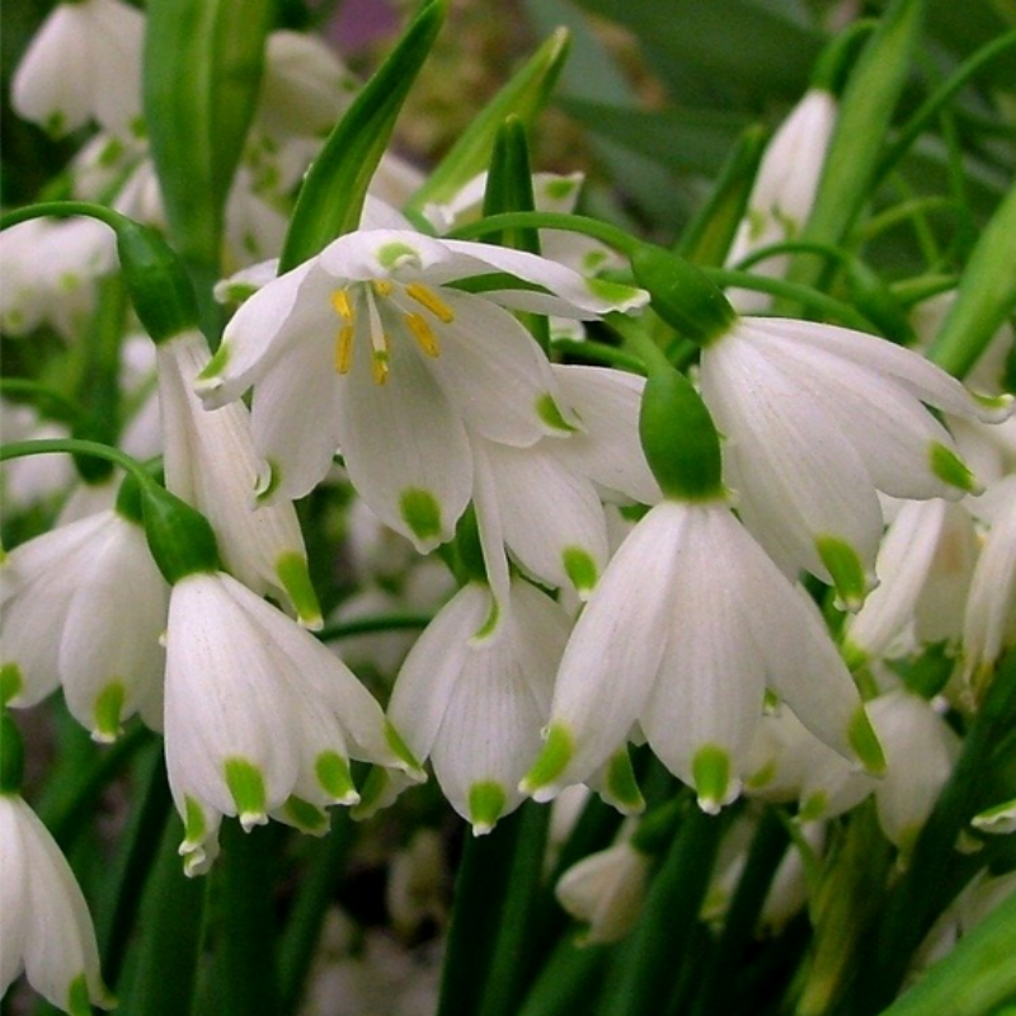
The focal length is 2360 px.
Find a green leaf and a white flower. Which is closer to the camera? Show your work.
Green leaf: at (493, 118), depth ≈ 16.9 cm
White flower: at (396, 371), depth ≈ 13.7 cm
Compare the depths: 13.7 < 16.9
Closer: white flower
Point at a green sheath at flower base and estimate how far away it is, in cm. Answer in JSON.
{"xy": [680, 438], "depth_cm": 12.4}
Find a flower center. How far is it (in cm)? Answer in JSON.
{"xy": [390, 310], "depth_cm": 14.0}
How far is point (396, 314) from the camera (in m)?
0.140
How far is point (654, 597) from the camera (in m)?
0.124
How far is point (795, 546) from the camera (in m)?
0.128
